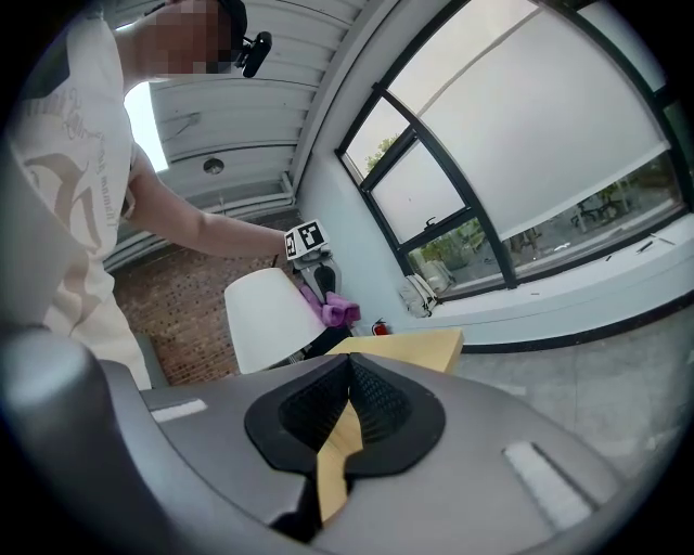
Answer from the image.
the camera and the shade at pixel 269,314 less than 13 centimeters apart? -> No
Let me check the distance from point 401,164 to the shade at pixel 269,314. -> 1665 millimeters
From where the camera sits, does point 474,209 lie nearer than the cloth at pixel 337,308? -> No
